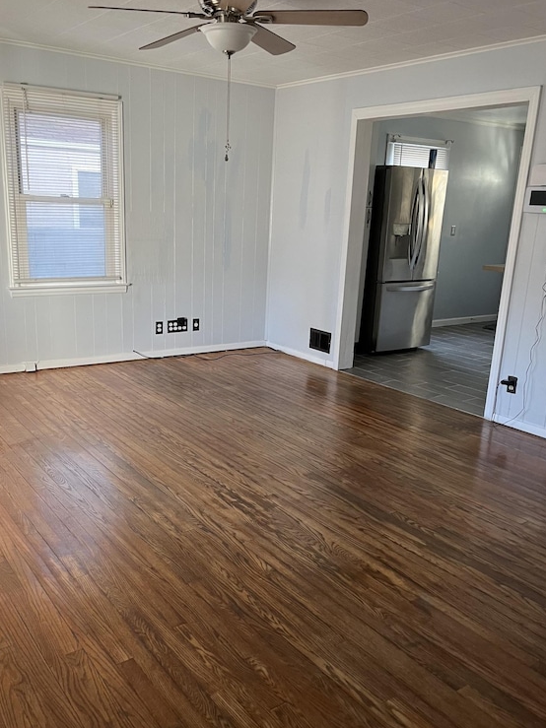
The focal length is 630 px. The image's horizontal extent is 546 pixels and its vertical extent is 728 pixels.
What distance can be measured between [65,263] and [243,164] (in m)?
1.95

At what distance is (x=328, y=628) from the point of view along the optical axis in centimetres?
220

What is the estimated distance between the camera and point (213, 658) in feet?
6.60

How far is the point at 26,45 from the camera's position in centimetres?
471

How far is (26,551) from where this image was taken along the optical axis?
2.57m

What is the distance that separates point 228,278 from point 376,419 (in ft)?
7.83

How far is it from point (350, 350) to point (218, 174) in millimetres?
2030

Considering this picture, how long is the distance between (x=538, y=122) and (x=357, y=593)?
3.15 m

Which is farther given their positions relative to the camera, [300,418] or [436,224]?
[436,224]

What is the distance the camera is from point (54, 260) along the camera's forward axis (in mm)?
5176

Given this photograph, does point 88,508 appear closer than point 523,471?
Yes

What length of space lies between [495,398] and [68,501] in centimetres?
296

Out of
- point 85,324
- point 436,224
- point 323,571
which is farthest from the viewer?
point 436,224

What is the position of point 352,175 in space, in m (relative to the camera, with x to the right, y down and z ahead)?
(0.67, -1.59, 5.39)

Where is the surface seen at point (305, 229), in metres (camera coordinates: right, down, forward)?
(0.30, -1.26, 5.93)

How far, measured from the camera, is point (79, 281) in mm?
5320

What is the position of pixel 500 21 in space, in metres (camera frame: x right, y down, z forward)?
(1.28, -1.93, 3.62)

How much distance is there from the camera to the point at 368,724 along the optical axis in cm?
179

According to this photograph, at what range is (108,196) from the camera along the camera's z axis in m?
5.31

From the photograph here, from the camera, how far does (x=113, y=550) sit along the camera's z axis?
2609 millimetres

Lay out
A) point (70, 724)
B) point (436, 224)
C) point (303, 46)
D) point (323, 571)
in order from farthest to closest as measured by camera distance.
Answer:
point (436, 224) > point (303, 46) > point (323, 571) > point (70, 724)

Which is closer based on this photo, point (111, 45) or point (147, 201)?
point (111, 45)

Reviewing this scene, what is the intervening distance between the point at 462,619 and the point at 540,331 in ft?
7.93
